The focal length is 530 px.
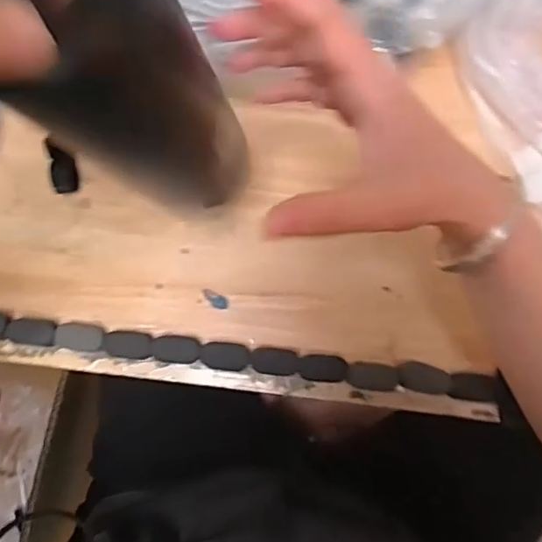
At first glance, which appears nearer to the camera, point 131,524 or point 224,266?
point 224,266

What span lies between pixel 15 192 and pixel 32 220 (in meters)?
0.031

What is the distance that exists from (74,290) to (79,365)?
61 mm

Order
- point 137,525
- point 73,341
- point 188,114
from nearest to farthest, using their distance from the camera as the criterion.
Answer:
point 188,114
point 73,341
point 137,525

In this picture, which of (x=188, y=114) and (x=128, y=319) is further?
(x=128, y=319)

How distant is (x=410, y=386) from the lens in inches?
16.60

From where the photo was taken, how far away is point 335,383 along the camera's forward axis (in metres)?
0.424

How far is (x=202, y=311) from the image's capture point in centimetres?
43.3

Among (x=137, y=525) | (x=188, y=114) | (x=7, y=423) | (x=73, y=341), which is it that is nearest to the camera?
(x=188, y=114)

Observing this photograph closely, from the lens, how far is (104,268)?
0.444 meters

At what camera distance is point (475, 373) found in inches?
16.16

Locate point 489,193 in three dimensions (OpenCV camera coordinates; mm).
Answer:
(103, -37, 250)

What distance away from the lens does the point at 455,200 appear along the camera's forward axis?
0.244 m

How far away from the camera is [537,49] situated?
45.2cm

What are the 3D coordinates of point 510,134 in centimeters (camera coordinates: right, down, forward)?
(20.5, -11.7, 44.5)

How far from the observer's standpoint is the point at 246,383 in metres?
0.423

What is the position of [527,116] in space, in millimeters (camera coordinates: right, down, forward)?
(220, -132, 445)

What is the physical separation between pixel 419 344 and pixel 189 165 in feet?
0.859

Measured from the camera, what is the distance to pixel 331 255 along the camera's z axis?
1.444 feet

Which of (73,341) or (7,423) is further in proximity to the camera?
(7,423)

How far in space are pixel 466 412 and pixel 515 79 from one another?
280 millimetres

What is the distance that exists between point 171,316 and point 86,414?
0.918ft

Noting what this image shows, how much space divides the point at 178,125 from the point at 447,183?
0.126 m
